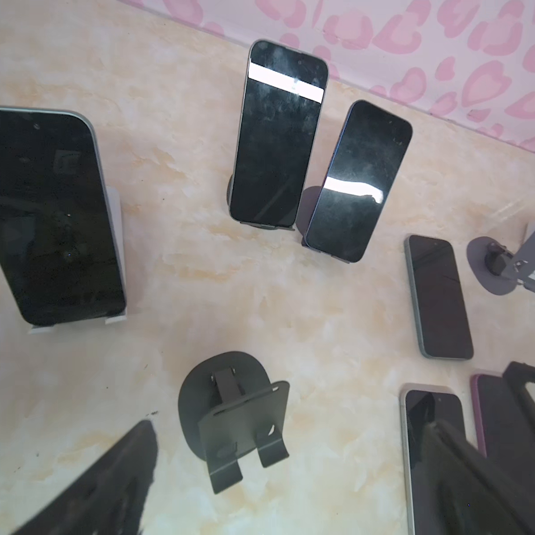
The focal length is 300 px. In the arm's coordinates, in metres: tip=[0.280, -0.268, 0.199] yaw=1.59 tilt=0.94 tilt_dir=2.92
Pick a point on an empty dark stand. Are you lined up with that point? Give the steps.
Empty dark stand: pixel (234, 417)
Going straight down, the gripper lands at: (232, 430)
Offset right in the picture ~ -0.001 m
Offset up in the picture ~ 0.007 m
Picture right, in the arm's axes = (cos(yaw), sin(yaw)) = (cos(1.59), sin(1.59)) = (-0.019, 1.000)
Picture up, in the arm's axes = (-sin(yaw), cos(yaw)) = (-1.000, -0.019)
Move = offset right * picture right + offset up * picture up = -0.001 * (-0.019, 1.000) + 0.007 * (-1.000, -0.019) = (-0.007, -0.001) m
New position = tip + move = (0.280, -0.268) + (-0.007, -0.001) = (0.273, -0.269) m
Distance to move = sqrt((-0.007)**2 + (-0.001)**2) = 0.007 m
Lined up (within 0.02 m)? 0.007 < 0.02, so yes
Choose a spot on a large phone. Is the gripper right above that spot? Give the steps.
Large phone: pixel (30, 213)
Going straight down, the gripper lands at: (232, 430)
Offset right in the picture ~ -0.140 m
Offset up in the picture ~ 0.121 m
Picture right, in the arm's axes = (cos(yaw), sin(yaw)) = (cos(1.59), sin(1.59)) = (-0.019, 1.000)
Picture up, in the arm's axes = (-sin(yaw), cos(yaw)) = (-1.000, -0.019)
Move = offset right * picture right + offset up * picture up = -0.140 * (-0.019, 1.000) + 0.121 * (-1.000, -0.019) = (-0.118, -0.142) m
New position = tip + move = (0.280, -0.268) + (-0.118, -0.142) = (0.162, -0.410) m
Distance to move = sqrt((-0.118)**2 + (-0.142)**2) = 0.185 m
Lined up (within 0.02 m)? 0.185 >= 0.02, so no
